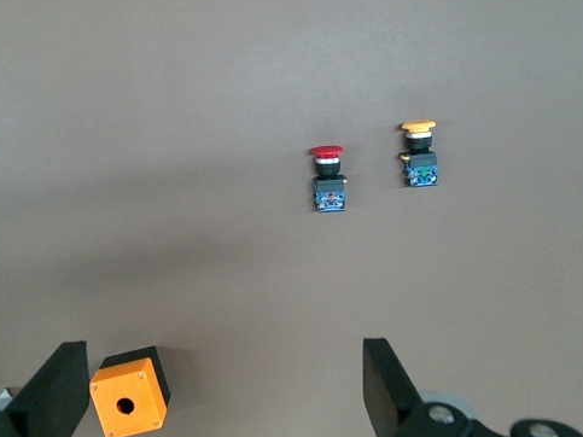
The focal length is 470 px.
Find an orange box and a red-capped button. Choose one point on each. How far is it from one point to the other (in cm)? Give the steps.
Orange box: at (128, 388), depth ≈ 55.5 cm
Red-capped button: at (332, 151), depth ≈ 54.9 cm
Offset in the image plane ≈ 37.2 cm
Depth offset = 55.5 - 54.9 = 0.6 cm
Distance = sqrt(offset in the image plane^2 + depth offset^2) = sqrt(37.2^2 + 0.6^2) = 37.2 cm
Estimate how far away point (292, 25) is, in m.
0.556
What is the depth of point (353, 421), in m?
0.629
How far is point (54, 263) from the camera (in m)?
0.600
